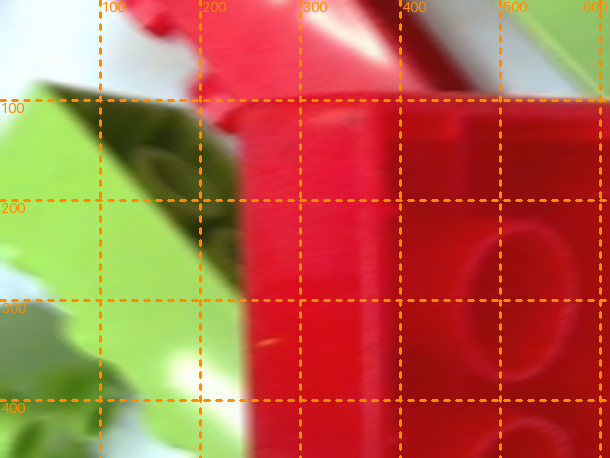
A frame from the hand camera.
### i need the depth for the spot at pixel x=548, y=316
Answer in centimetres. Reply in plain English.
Measured from the camera, the spot at pixel x=548, y=316 is 7.0cm away.

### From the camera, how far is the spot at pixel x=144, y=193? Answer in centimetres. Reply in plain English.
The camera sees the spot at pixel x=144, y=193 at a depth of 11.2cm.

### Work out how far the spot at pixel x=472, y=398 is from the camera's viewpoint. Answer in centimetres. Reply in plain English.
Along the camera's viewing axis, the spot at pixel x=472, y=398 is 7.0cm out.

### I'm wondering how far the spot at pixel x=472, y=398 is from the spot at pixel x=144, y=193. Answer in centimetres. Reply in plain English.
The distance separating the spot at pixel x=144, y=193 and the spot at pixel x=472, y=398 is roughly 5.6cm.

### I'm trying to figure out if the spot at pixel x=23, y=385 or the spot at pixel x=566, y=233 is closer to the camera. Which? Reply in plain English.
Between the spot at pixel x=23, y=385 and the spot at pixel x=566, y=233, the one closer to the camera is the spot at pixel x=566, y=233.

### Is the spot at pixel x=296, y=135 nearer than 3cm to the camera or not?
no

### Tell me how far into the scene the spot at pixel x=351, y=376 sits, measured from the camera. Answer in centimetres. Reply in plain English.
The spot at pixel x=351, y=376 lies at roughly 6.3cm from the camera.

